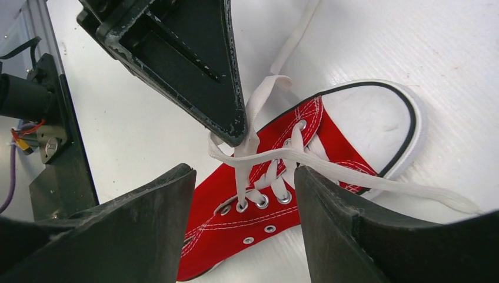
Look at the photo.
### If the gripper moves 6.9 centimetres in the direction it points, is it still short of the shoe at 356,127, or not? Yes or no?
no

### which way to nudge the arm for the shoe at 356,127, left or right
right

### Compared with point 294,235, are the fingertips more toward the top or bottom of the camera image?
top

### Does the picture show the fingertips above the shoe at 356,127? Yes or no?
no

